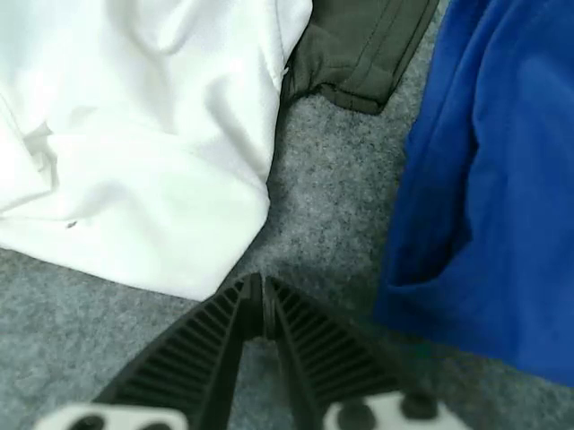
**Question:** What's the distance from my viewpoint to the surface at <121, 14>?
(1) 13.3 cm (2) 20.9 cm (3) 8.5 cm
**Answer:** 1

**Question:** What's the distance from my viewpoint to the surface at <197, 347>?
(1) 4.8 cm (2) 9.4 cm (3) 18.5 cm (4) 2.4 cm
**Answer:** 2

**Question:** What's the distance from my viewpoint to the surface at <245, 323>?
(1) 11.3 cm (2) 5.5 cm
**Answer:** 1

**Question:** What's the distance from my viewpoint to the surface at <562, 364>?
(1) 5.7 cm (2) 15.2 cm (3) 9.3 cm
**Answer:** 2

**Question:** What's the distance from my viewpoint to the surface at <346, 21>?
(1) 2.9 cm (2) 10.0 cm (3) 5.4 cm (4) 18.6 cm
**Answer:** 4

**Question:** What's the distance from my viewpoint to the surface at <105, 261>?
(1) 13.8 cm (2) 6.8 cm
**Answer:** 1

